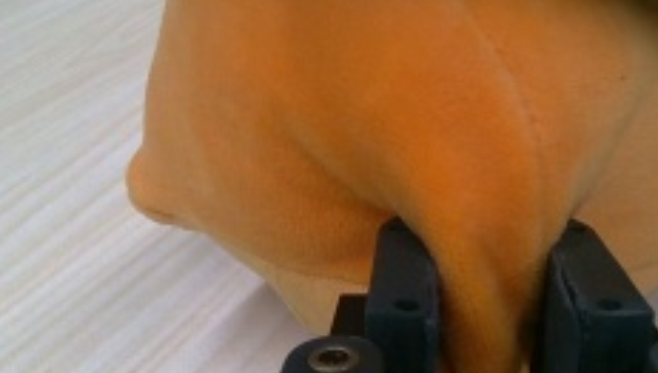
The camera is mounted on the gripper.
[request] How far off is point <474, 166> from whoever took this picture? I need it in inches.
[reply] 3.3 in
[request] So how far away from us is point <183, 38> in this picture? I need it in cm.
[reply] 13.0 cm
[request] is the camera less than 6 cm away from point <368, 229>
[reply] nope
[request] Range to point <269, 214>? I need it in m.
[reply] 0.118 m
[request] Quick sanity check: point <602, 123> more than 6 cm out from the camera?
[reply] yep
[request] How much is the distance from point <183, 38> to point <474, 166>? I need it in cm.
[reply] 7.2 cm
